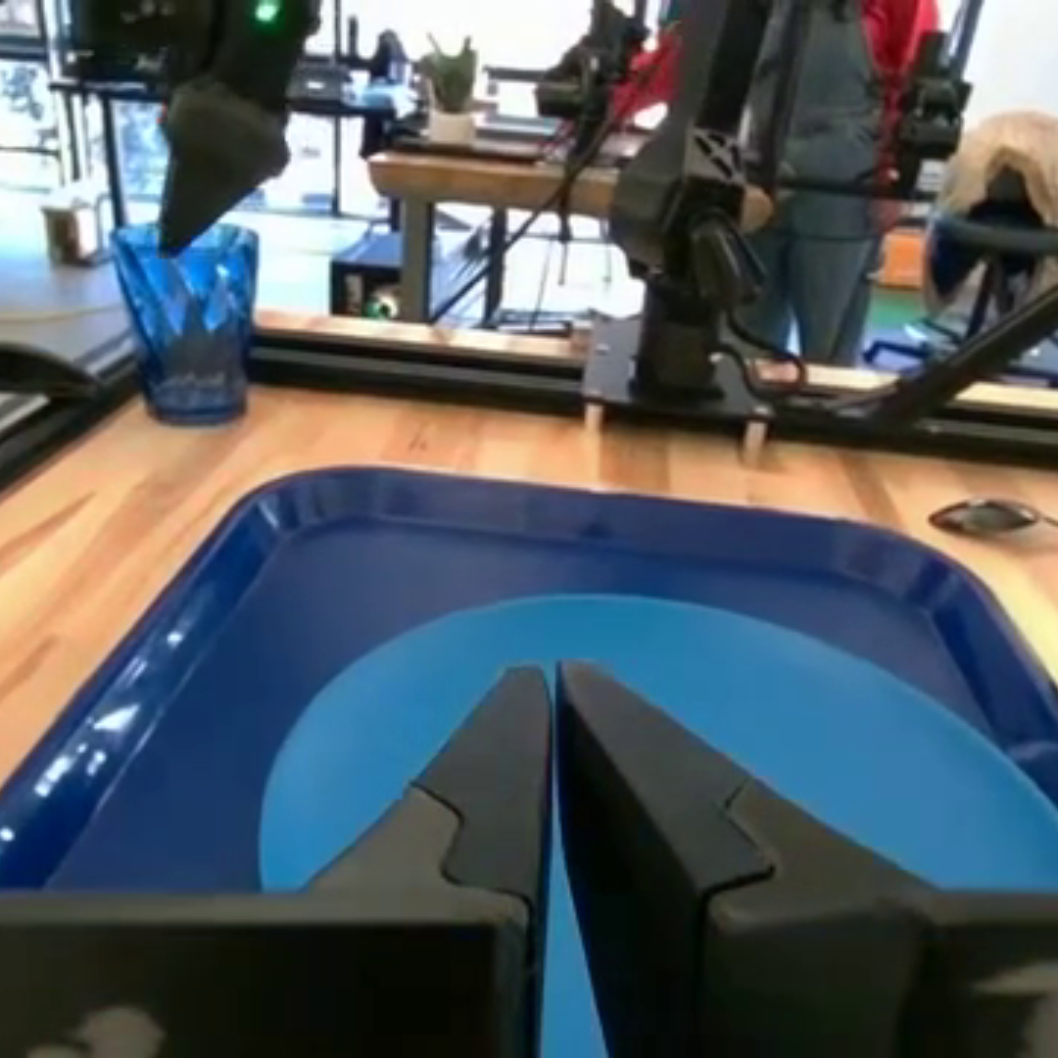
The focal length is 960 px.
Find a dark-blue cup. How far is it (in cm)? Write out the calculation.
Pixel: (192, 289)
Endpoints: (133, 324), (251, 324)
Span in pixels = 251 − 133 = 118 px
Actual span ≈ 7.2 cm
Distance from the camera = focal length × actual span / span in pixels = 960 × 7.2 / 118 = 58.6 cm
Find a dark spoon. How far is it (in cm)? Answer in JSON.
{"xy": [974, 515], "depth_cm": 55.2}
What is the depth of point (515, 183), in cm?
183.5
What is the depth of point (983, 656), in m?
0.401
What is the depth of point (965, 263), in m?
2.987
